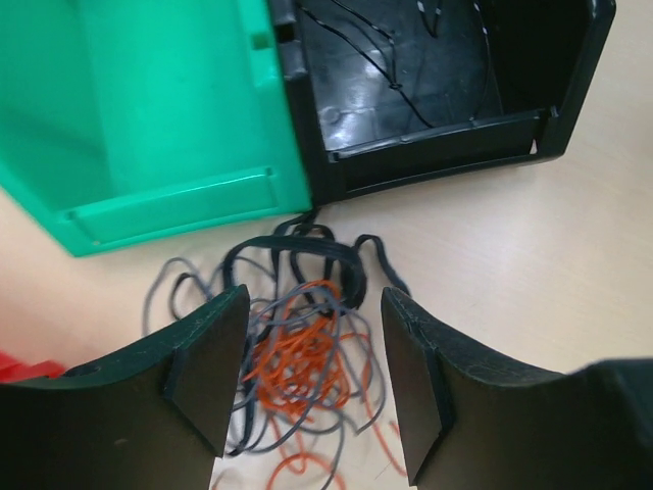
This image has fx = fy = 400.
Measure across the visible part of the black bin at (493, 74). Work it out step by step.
Physical span ≈ 12.1 cm
Opposite edges: (289, 102), (582, 102)
Span in pixels = 582 - 289 = 293 px
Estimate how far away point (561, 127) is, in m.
0.172
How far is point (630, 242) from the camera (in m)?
0.211
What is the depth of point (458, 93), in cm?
21.5
